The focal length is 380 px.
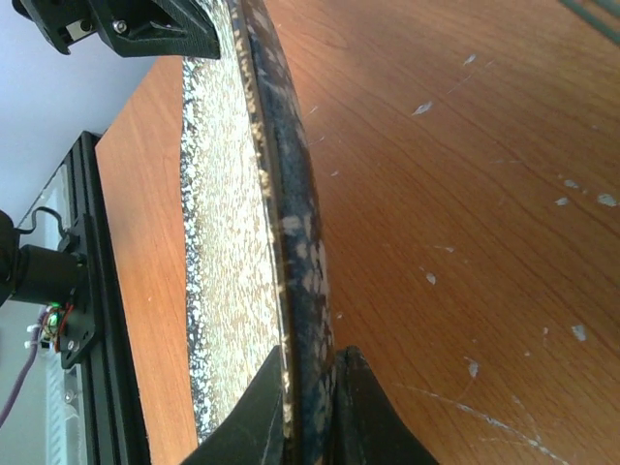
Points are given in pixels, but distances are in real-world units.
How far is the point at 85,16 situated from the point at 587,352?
29.2 centimetres

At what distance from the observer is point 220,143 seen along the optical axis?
0.184m

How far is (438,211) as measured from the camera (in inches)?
8.34

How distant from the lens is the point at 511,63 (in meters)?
0.212

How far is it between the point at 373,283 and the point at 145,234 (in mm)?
278

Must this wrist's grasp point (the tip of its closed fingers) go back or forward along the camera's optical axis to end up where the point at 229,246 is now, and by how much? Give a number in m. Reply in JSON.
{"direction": "forward", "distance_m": 0.085}

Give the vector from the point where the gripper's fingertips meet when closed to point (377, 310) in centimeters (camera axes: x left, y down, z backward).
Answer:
(-3.7, 1.3, -12.1)

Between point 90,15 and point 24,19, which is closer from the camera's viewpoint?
point 90,15

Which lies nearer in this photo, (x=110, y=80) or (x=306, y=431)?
(x=306, y=431)

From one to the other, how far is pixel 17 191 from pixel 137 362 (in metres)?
0.512

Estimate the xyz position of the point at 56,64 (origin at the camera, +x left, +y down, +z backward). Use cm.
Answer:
(37.6, -24.7, -55.6)

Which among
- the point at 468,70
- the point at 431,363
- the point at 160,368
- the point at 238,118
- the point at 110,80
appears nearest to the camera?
the point at 238,118

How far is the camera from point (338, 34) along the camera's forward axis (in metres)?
0.311

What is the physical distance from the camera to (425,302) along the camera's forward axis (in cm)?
20.1

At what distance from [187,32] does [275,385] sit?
16.6 centimetres

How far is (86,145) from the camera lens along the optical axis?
605mm

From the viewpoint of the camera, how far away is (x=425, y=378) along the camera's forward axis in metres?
0.189

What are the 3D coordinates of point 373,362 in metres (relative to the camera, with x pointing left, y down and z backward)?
(-0.035, 0.073, -0.208)

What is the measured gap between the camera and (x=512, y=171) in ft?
0.636

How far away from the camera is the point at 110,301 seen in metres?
0.408

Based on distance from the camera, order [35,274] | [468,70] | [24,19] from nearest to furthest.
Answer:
[468,70], [35,274], [24,19]

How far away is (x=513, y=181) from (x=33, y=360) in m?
0.525

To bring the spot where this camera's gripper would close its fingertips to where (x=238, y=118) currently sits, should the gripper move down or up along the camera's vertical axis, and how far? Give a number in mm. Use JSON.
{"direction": "up", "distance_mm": 80}

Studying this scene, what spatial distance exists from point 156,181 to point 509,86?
1.172 feet

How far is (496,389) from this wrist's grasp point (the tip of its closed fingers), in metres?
0.117

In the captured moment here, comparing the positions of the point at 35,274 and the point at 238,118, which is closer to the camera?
the point at 238,118

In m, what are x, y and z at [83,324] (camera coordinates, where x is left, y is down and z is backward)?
(0.239, 0.099, -0.398)
